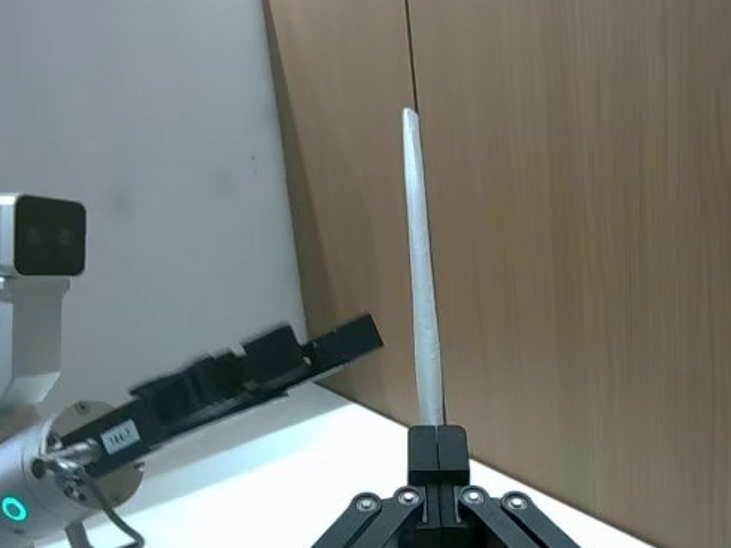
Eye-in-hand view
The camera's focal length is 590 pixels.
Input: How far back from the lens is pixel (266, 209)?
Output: 995 millimeters
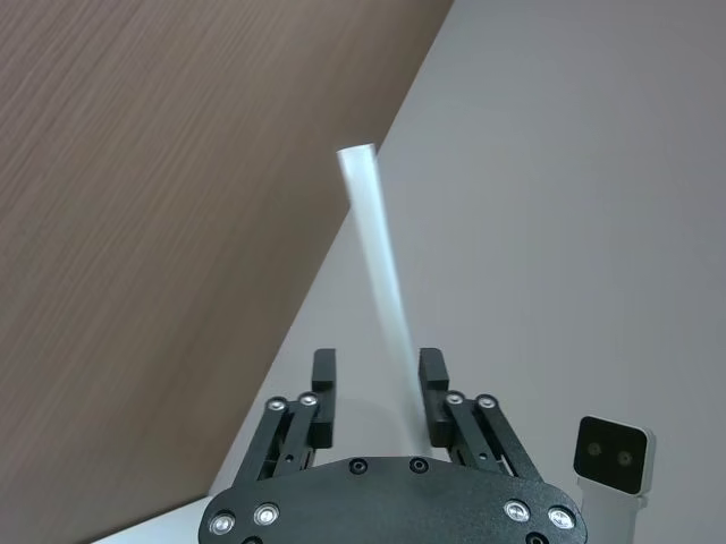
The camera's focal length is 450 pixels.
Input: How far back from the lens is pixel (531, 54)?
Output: 854 millimeters
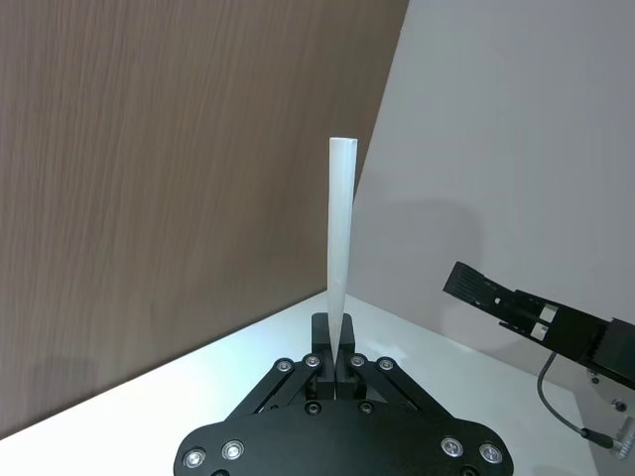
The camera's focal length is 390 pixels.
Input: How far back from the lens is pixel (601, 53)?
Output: 623 millimeters
